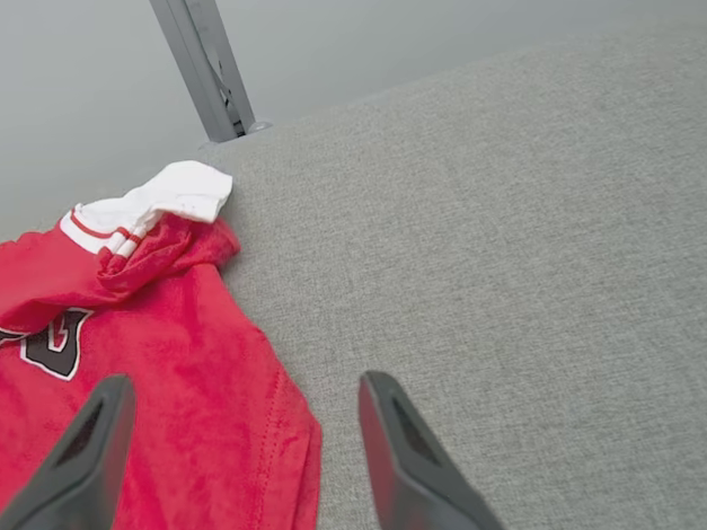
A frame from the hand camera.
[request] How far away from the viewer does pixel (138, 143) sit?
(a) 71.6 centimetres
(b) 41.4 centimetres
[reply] a
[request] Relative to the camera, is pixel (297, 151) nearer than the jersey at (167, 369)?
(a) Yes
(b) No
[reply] b
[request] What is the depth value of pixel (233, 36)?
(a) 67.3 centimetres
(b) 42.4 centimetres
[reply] a
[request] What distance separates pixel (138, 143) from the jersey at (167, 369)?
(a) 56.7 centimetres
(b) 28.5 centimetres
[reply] a
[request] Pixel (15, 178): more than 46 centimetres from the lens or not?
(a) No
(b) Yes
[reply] b
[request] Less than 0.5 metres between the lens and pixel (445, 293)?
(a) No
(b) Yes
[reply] b
